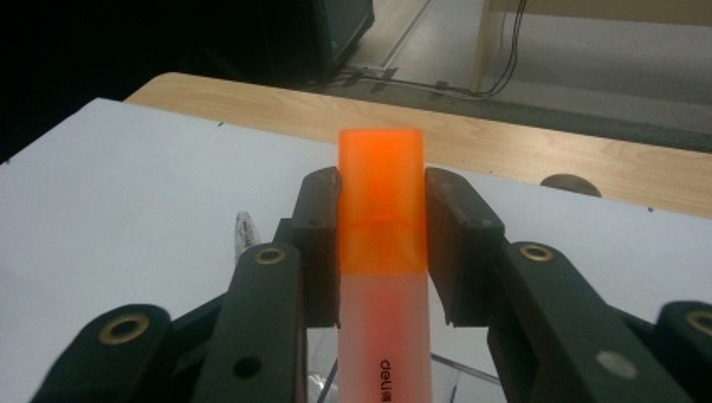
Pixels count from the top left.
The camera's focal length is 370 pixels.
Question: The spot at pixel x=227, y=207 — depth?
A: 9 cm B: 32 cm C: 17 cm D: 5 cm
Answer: B: 32 cm

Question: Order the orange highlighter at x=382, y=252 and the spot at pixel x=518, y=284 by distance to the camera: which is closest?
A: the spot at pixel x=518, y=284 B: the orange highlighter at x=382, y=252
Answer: A: the spot at pixel x=518, y=284

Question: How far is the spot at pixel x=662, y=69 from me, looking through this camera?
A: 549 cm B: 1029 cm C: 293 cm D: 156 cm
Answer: D: 156 cm

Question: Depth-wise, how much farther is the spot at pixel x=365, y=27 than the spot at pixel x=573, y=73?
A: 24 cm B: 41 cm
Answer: B: 41 cm

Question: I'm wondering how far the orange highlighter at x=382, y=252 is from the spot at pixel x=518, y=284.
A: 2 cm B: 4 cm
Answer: B: 4 cm

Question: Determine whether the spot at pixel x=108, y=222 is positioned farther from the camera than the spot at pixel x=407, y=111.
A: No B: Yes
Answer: A: No

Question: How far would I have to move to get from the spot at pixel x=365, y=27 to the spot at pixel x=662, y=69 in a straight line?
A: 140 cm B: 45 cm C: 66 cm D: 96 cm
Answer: A: 140 cm

